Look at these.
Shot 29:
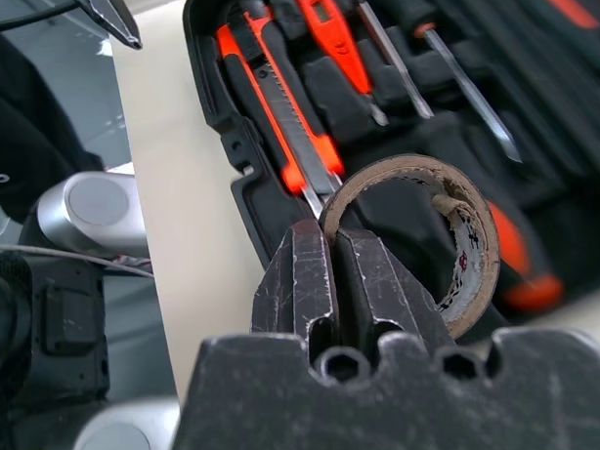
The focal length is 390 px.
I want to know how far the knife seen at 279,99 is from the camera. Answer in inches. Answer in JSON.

{"value_in": 8.0}

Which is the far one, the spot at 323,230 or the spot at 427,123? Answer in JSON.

{"value": "spot at 427,123"}

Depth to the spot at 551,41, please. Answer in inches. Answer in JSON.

{"value_in": 6.8}

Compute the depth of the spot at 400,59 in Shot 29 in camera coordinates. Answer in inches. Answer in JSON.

{"value_in": 7.8}

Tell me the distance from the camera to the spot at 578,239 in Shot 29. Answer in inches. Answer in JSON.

{"value_in": 6.0}

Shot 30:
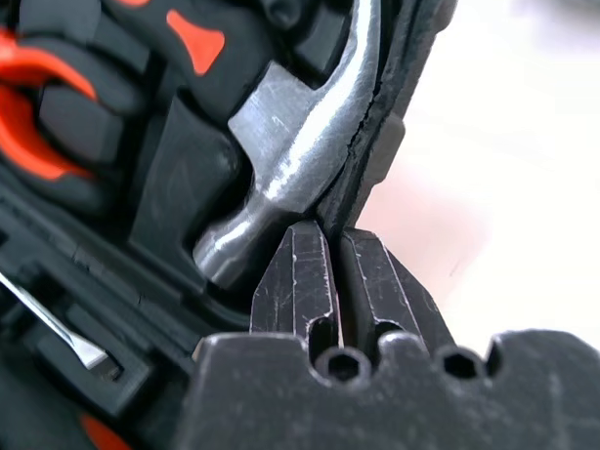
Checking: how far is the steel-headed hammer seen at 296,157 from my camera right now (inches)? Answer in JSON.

{"value_in": 3.3}

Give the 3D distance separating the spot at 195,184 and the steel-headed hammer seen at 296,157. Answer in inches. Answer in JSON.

{"value_in": 1.6}

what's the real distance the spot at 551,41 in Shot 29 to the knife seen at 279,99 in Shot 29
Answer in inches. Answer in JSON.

{"value_in": 5.1}

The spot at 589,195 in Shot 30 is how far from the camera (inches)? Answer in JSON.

{"value_in": 8.4}

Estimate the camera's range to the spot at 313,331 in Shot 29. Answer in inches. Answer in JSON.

{"value_in": 2.4}

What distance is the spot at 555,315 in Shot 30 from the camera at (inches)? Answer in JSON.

{"value_in": 6.8}

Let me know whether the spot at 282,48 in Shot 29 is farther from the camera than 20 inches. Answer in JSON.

{"value": false}

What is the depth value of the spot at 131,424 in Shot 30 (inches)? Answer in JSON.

{"value_in": 3.6}

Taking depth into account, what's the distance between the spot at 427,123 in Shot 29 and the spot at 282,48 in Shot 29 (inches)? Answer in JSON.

{"value_in": 3.7}

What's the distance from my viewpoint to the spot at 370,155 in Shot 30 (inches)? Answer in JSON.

{"value_in": 3.3}

